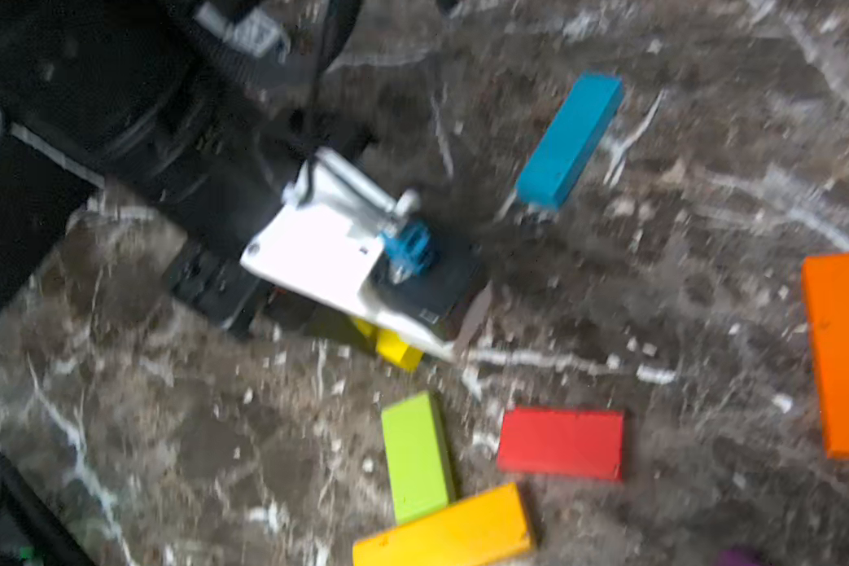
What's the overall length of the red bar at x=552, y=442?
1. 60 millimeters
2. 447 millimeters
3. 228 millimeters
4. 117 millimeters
1
